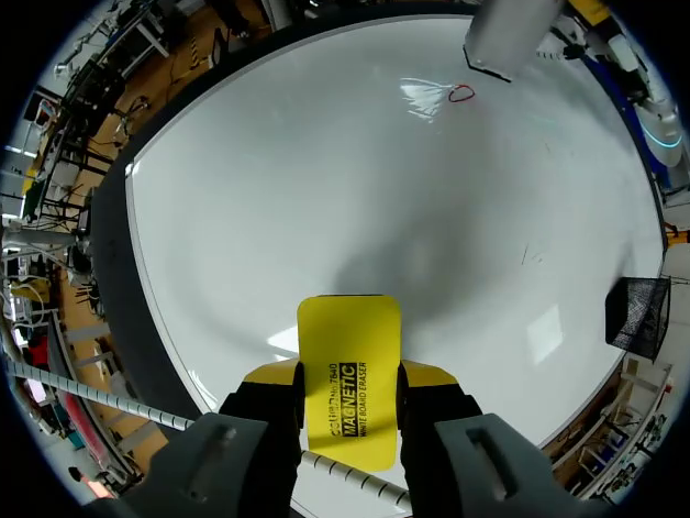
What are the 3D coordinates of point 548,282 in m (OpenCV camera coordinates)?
(0.185, 0.020, 0.149)

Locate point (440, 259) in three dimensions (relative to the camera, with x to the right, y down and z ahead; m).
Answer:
(0.069, 0.000, 0.159)

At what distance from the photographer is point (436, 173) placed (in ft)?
0.526

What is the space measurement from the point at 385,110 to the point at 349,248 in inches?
4.78

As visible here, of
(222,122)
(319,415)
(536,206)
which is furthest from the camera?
(222,122)

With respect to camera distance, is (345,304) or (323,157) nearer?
(345,304)

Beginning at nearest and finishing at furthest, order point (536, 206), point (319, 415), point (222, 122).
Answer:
1. point (319, 415)
2. point (536, 206)
3. point (222, 122)

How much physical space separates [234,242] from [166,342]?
0.140 meters

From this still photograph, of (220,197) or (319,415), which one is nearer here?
(319,415)

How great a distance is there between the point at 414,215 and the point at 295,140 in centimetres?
11.4

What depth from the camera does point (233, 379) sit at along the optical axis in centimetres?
16.9

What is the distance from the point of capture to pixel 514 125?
0.154m

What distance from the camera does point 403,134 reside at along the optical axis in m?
0.163

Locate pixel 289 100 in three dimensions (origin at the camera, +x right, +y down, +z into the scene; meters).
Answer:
(-0.052, -0.145, 0.173)

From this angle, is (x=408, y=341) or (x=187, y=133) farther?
(x=187, y=133)

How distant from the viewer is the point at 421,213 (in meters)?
0.161

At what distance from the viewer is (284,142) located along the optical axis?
171 millimetres

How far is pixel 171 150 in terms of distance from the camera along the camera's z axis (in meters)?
0.184

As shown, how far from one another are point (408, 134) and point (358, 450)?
21.4cm

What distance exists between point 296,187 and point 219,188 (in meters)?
0.074

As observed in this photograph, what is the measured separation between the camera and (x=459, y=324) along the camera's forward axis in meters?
0.156

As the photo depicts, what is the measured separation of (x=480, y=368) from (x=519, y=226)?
124mm

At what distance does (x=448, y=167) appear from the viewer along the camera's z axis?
0.160 meters
